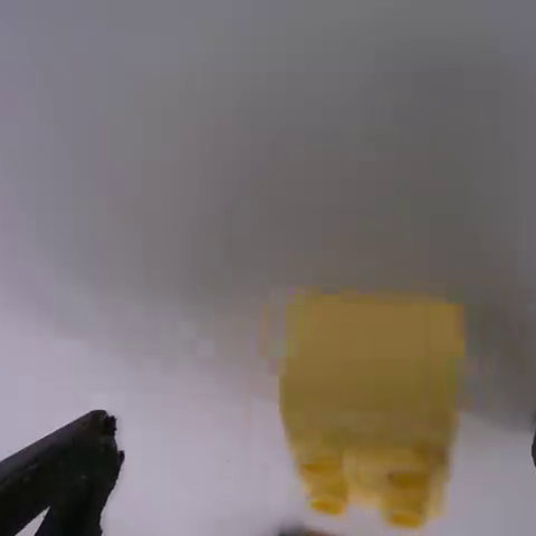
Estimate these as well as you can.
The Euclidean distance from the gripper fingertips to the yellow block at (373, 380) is 24 mm.
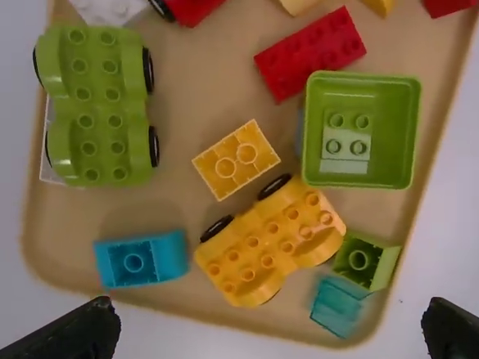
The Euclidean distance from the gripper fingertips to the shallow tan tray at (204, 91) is 172 mm.
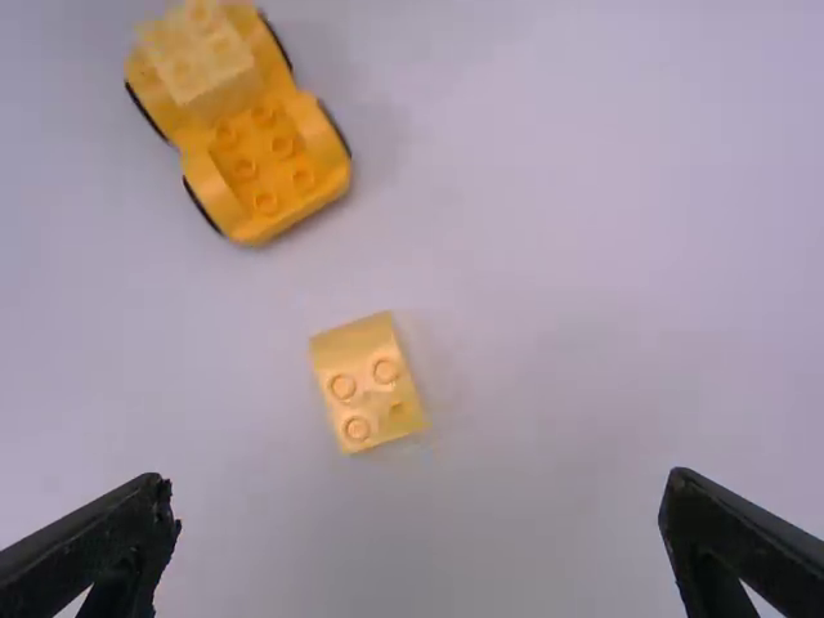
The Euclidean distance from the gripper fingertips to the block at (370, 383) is 77 mm.
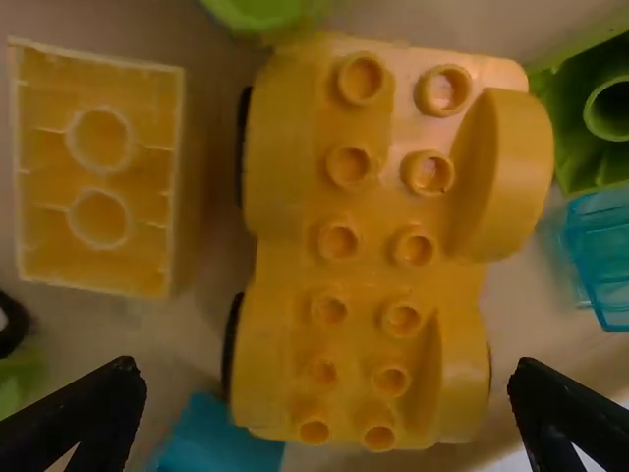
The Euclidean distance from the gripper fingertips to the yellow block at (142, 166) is 64 mm.
